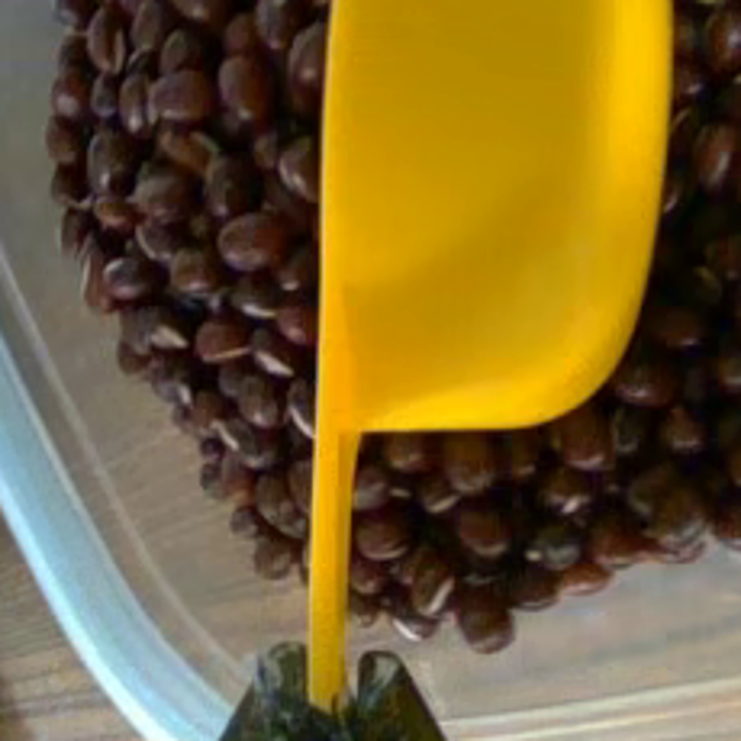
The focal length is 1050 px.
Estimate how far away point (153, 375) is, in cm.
13.6
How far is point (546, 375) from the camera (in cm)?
9.7
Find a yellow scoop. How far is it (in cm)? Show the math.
Pixel: (497, 104)
Edge pixels: (324, 261), (642, 276)
Apparent size = sqrt((642 - 324)^2 + (276 - 261)^2) = 318 px
Physical size ≈ 2.9 cm
Depth = focal length * physical size / apparent size = 1050 * 2.9 / 318 = 9.6 cm
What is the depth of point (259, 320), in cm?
12.6
